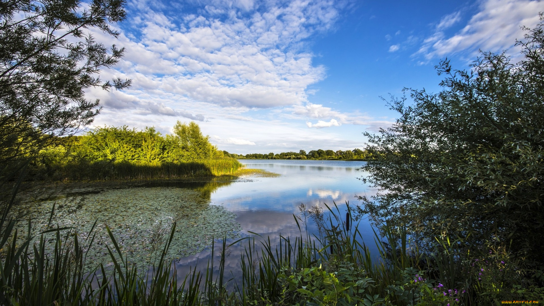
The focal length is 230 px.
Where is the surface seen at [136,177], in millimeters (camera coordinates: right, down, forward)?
(-8482, 1516, 14500)

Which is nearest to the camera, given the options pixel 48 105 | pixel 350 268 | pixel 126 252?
pixel 350 268

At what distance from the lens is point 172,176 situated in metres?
16.0

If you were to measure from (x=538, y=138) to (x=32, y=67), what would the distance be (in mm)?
5757

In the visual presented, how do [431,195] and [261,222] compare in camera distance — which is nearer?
[431,195]

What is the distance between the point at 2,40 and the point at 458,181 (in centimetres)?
569

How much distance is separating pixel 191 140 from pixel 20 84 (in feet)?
68.5

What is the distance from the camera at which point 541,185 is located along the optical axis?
2.35m

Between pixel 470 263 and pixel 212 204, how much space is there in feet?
22.1

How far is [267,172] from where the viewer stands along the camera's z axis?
76.8 feet

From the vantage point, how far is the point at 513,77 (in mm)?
2994

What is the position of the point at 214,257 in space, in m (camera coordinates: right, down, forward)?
(-0.95, 1.75, 3.87)

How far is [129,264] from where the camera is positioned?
131 inches

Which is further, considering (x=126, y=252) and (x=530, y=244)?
(x=126, y=252)

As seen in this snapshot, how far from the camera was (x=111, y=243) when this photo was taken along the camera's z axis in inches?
171

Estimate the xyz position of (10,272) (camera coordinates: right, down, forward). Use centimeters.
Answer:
(-112, 51, 99)

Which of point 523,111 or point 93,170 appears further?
point 93,170

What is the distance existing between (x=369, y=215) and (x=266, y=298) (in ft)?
11.4

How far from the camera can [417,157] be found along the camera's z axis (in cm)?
398

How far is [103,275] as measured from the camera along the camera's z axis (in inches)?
60.3

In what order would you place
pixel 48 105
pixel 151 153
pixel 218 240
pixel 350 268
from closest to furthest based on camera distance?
1. pixel 350 268
2. pixel 48 105
3. pixel 218 240
4. pixel 151 153

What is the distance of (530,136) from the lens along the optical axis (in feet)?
8.00

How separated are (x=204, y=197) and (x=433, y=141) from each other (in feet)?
25.6
